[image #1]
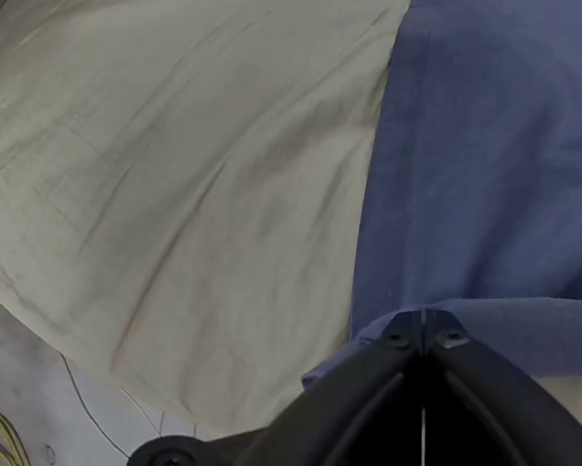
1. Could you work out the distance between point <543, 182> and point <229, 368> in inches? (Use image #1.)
6.8
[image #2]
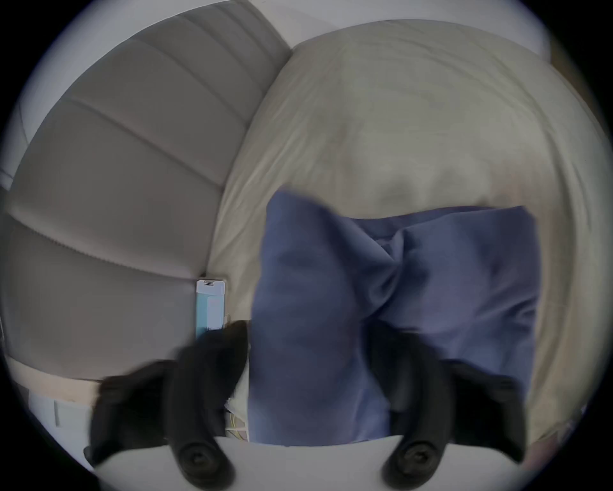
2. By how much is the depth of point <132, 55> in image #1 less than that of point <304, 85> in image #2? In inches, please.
2.0
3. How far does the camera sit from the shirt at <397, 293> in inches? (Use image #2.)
5.1
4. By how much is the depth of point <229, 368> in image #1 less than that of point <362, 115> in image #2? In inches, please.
1.5
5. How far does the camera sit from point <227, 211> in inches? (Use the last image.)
10.7
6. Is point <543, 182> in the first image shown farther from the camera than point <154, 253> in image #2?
No.
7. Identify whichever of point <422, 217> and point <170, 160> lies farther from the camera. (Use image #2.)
point <170, 160>
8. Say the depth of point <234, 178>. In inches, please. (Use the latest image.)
11.3
